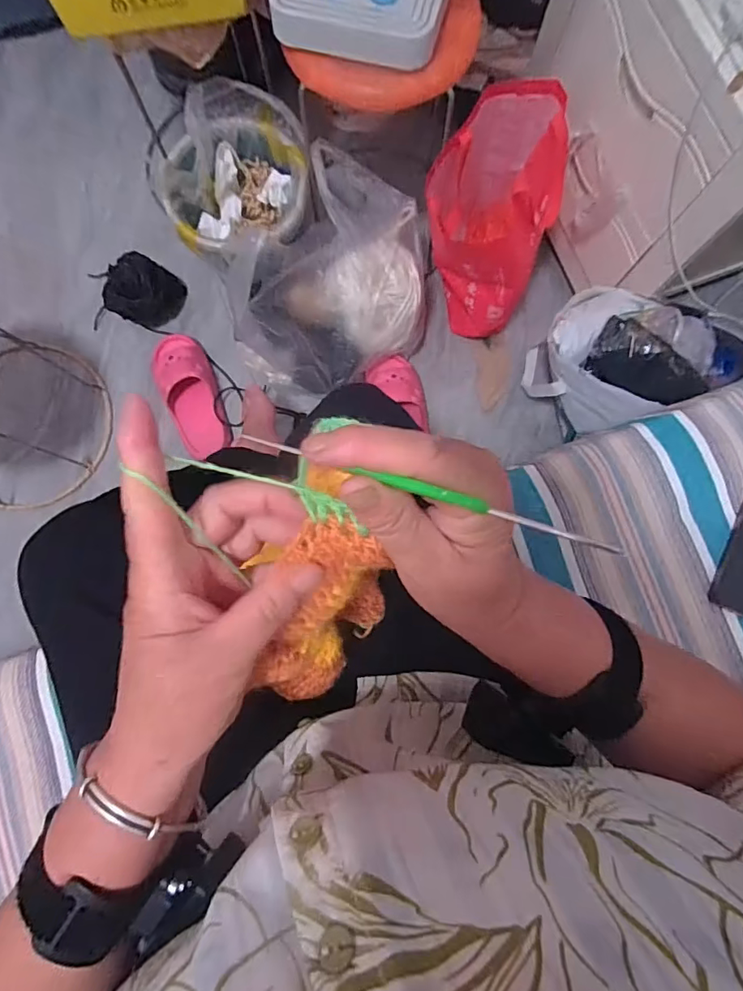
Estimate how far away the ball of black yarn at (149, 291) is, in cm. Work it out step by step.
Edge pixels: (104, 273), (181, 311)
Real size ≈ 18.3 cm
Size in the image = √((181 - 104)² + (311 - 273)²) = 86 px
Focal length ≈ 500 px
Distance = focal length × real size / size in the image = 500 × 18.3 / 86 = 106.4 cm
